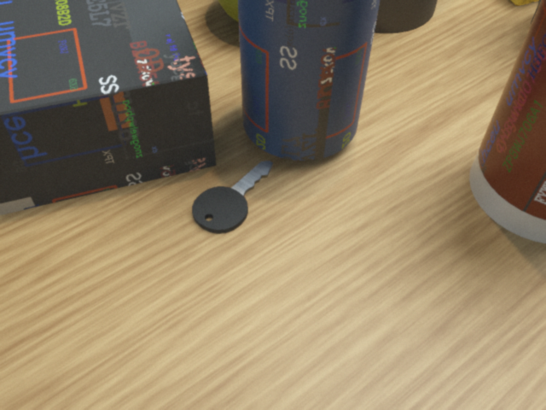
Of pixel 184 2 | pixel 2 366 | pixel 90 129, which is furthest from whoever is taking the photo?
pixel 184 2

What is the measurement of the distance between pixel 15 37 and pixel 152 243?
111 millimetres

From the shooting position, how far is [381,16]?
0.34 m

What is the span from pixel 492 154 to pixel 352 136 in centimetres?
6.8

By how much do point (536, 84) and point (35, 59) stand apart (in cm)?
20.5

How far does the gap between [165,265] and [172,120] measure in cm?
6.4

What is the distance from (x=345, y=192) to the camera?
0.27 metres

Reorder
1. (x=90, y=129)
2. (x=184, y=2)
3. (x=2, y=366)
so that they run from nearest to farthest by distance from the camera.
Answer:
(x=2, y=366) → (x=90, y=129) → (x=184, y=2)

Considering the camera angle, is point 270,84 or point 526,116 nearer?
point 526,116

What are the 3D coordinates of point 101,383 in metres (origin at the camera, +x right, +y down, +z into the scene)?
(-0.064, 0.067, 0.207)

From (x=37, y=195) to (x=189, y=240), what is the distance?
2.91 inches

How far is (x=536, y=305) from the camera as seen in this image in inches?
9.07

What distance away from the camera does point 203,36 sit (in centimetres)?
34.9

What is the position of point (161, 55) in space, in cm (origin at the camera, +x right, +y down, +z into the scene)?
(-4.9, -6.5, 24.1)

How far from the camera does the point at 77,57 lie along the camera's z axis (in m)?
0.24

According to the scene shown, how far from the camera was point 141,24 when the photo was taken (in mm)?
256

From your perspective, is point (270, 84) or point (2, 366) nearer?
point (2, 366)

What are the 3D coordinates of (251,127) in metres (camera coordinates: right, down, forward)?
(-0.011, -0.038, 0.275)

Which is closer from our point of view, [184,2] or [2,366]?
[2,366]

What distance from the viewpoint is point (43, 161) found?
0.24 metres

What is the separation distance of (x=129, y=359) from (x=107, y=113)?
0.10 m

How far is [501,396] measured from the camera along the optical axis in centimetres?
20.6

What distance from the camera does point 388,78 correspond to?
325mm
